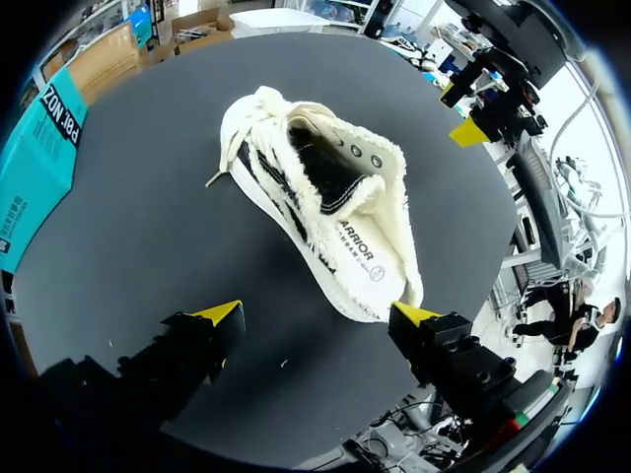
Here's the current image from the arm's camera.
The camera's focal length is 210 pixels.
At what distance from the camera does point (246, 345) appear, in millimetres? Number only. 158
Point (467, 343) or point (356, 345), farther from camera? point (356, 345)
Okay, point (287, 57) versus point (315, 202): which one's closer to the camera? point (315, 202)
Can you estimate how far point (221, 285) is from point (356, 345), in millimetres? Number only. 141
